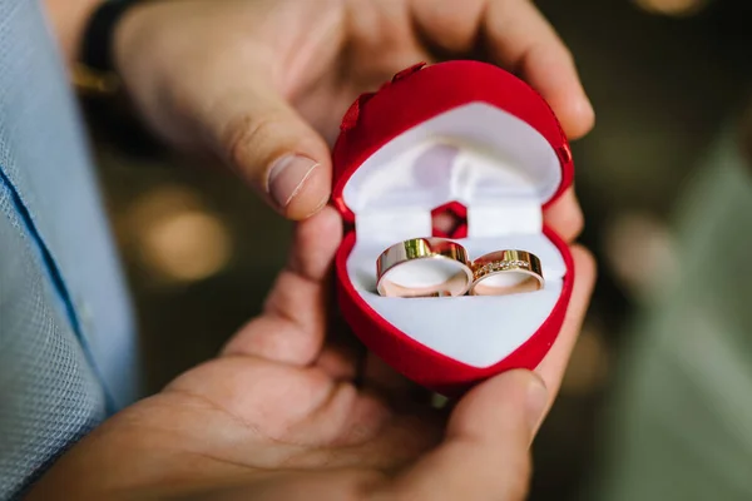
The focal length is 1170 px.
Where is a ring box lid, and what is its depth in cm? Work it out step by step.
Position in the image: (458, 127)
Edge pixels: (335, 152), (563, 132)
Size in pixels = √((563 − 335)² + (152 − 132)²) = 229 px
Real size ≈ 5.3 cm
Distance from the camera = focal length × real size ÷ size in pixels = 1170 × 5.3 ÷ 229 = 27.1 cm
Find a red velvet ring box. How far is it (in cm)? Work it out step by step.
Position in the image: (466, 174)
Edge pixels: (446, 64), (459, 392)
Size in pixels = √((459 − 446)² + (392 − 64)²) = 328 px
Real size ≈ 7.5 cm
Distance from the camera = focal length × real size ÷ size in pixels = 1170 × 7.5 ÷ 328 = 26.8 cm
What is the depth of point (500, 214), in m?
0.287
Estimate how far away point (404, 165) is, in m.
0.281
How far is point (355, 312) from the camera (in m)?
0.263
